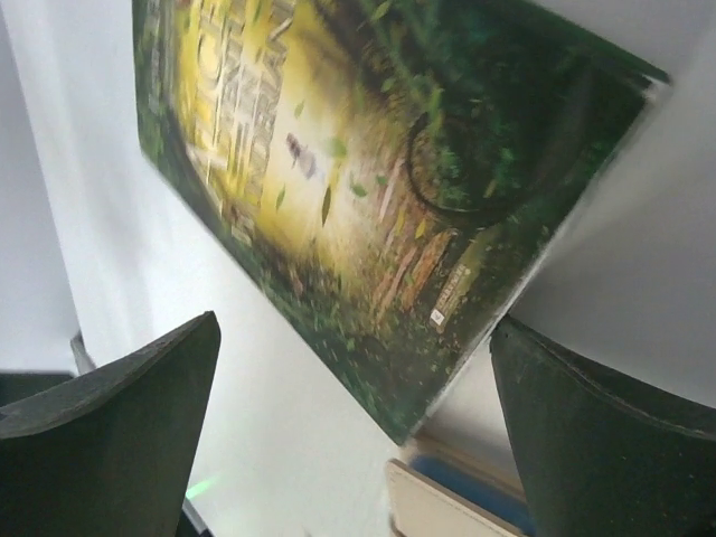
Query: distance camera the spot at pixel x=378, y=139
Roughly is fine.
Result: It's 16 centimetres away.
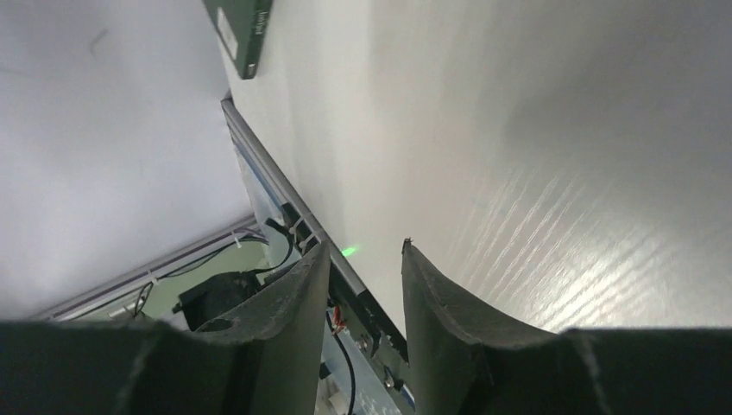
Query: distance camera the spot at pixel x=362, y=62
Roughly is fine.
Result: It's 19 centimetres away.
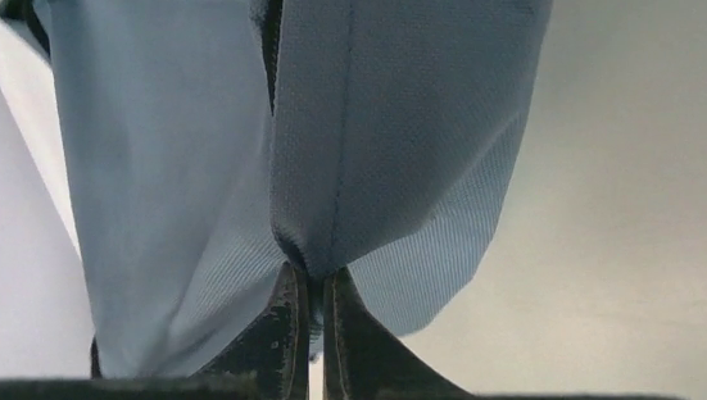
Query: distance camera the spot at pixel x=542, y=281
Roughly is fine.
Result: It's 22 centimetres away.
